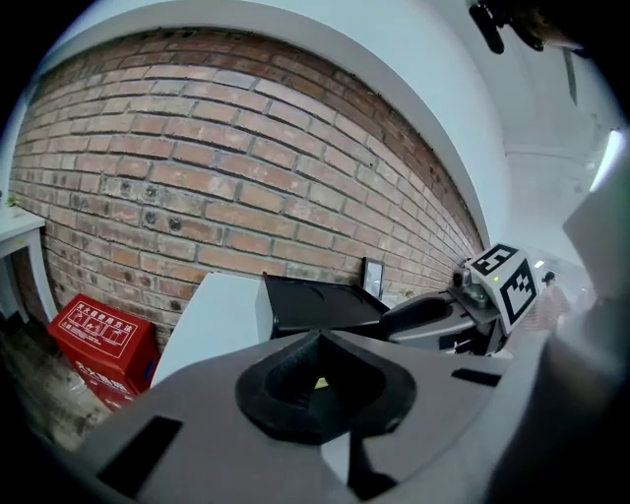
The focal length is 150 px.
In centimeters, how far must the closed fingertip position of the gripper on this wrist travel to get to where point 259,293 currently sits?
19.3

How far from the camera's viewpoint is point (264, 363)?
61 millimetres

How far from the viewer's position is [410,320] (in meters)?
0.178

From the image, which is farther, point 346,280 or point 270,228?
point 346,280

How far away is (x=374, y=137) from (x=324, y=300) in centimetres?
51.9

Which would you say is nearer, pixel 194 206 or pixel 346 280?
pixel 194 206

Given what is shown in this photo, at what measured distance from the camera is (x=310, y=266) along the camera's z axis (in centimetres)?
44.6

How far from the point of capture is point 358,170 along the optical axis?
1.360 ft

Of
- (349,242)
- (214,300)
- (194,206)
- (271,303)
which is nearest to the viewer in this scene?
(271,303)

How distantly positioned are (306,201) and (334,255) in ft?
0.614

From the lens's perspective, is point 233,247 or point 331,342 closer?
point 331,342

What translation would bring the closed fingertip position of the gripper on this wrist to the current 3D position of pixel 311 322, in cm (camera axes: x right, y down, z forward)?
(-1.5, 4.2, 8.4)

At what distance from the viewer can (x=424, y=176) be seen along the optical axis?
0.528 metres

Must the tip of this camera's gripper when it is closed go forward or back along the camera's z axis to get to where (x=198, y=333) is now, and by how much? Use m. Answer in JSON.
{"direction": "forward", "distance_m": 0.062}

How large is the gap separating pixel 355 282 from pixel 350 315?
303 millimetres

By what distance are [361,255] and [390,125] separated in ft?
1.609

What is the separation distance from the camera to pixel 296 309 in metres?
0.211

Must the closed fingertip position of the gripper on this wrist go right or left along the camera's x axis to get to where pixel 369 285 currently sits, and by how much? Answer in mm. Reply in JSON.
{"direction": "right", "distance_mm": 182}

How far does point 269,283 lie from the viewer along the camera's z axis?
0.247 metres

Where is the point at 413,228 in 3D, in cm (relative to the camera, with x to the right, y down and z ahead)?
(43.2, -10.9, 58.5)

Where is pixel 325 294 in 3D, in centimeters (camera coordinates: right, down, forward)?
(1.8, 8.2, 28.8)

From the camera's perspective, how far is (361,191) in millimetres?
438

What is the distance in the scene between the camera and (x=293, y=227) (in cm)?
39.4

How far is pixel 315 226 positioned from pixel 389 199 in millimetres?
300

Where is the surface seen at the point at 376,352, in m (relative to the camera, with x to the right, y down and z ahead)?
(0.031, 0.052, 0.066)

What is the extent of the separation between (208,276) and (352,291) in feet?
1.183

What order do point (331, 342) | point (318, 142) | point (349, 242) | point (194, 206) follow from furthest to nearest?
point (349, 242), point (318, 142), point (194, 206), point (331, 342)
